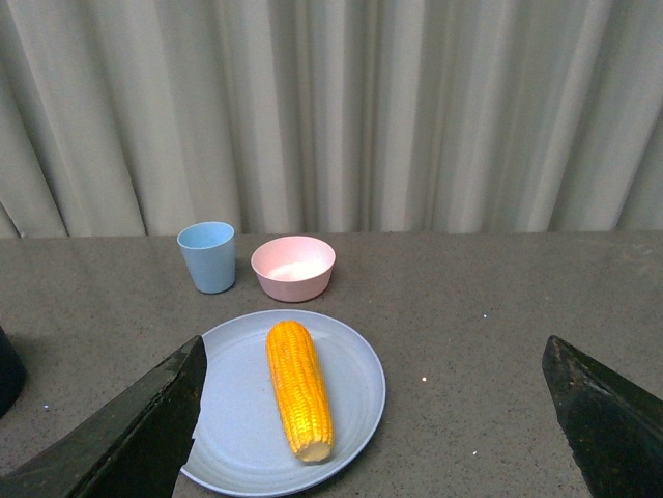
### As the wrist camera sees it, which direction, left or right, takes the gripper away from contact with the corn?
right

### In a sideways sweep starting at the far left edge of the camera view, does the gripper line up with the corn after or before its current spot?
before

